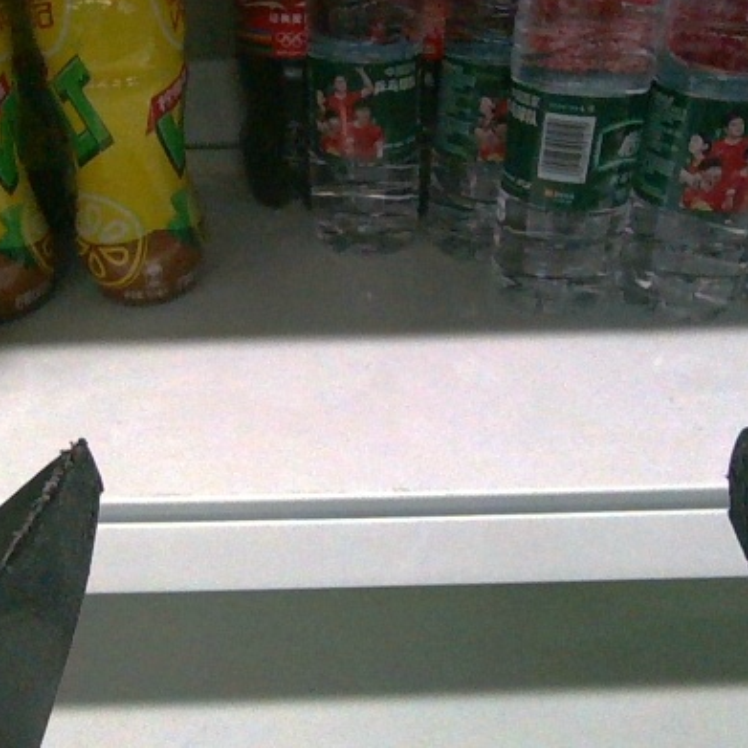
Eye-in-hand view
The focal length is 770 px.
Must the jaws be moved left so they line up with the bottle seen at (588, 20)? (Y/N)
N.
